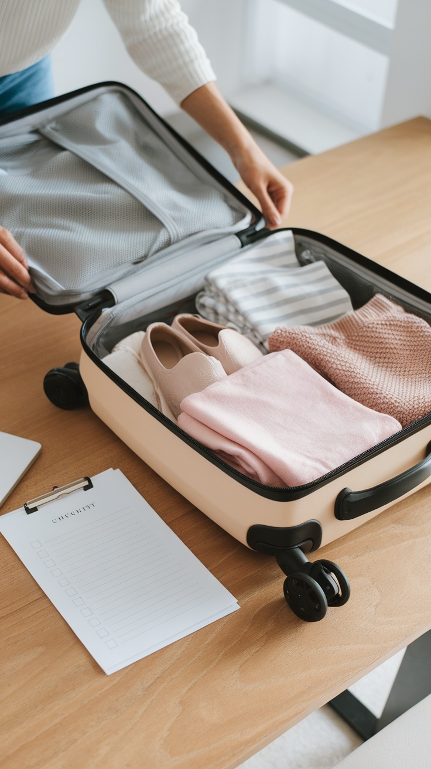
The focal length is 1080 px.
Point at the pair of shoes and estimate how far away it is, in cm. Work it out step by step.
Pixel: (191, 357)
Edges: (147, 371), (250, 342)
Apparent size = sqrt((250 - 147)**2 + (371 - 342)**2) = 107 px
True size ~ 13.9 cm
Distance = focal length * true size / apparent size = 1080 * 13.9 / 107 = 140.3 cm
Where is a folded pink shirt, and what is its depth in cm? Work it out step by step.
Pixel: (281, 422)
Edges: (181, 409), (396, 431)
Apparent size = sqrt((396 - 181)**2 + (431 - 409)**2) = 216 px
True size ~ 25.6 cm
Distance = focal length * true size / apparent size = 1080 * 25.6 / 216 = 128.0 cm
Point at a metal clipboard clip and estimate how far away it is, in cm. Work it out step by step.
Pixel: (57, 493)
Edges: (24, 508), (91, 480)
Apparent size = sqrt((91 - 24)**2 + (508 - 480)**2) = 73 px
True size ~ 9.0 cm
Distance = focal length * true size / apparent size = 1080 * 9.0 / 73 = 133.2 cm
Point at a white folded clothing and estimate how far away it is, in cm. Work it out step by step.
Pixel: (271, 291)
Edges: (197, 295), (344, 289)
Apparent size = sqrt((344 - 197)**2 + (295 - 289)**2) = 147 px
True size ~ 20.8 cm
Distance = focal length * true size / apparent size = 1080 * 20.8 / 147 = 152.8 cm
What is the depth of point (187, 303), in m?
1.577
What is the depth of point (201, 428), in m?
1.270
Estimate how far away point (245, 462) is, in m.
1.237
